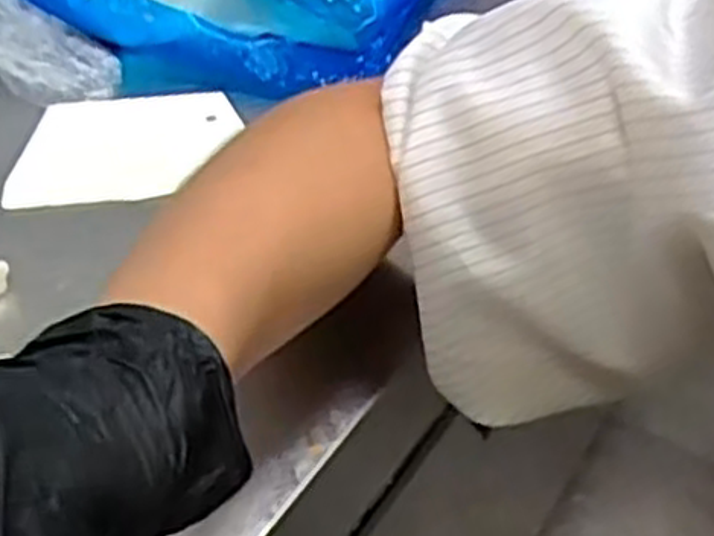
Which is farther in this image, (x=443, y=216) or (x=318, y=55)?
(x=318, y=55)

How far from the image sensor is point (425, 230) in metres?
0.351

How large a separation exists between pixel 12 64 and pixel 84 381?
36.9cm

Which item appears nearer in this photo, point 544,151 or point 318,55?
point 544,151

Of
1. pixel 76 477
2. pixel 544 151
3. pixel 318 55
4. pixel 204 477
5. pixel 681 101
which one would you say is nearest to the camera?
pixel 76 477

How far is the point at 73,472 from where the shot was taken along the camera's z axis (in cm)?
17.7

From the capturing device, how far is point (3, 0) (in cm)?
50.6

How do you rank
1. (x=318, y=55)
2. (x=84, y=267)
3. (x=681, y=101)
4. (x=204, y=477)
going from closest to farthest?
(x=204, y=477) < (x=681, y=101) < (x=84, y=267) < (x=318, y=55)

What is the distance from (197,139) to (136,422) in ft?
1.056

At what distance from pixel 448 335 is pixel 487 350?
0.019m

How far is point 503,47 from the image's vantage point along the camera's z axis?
346 mm

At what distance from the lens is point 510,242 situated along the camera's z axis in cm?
34.4

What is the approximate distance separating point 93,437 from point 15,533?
0.028 m

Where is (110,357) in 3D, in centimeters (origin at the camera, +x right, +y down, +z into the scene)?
(-5.1, 1.9, 21.1)

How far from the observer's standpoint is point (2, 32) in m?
0.517

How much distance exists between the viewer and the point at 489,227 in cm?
34.5

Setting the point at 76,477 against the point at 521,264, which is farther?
the point at 521,264

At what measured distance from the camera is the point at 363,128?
13.97 inches

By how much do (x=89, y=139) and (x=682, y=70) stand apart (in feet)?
0.998

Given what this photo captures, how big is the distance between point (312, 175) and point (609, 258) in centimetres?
10.0

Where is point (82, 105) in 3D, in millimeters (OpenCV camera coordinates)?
(-140, -83, 519)

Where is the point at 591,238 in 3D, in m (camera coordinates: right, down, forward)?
(0.076, -0.010, 0.336)

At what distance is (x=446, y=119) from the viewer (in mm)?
347
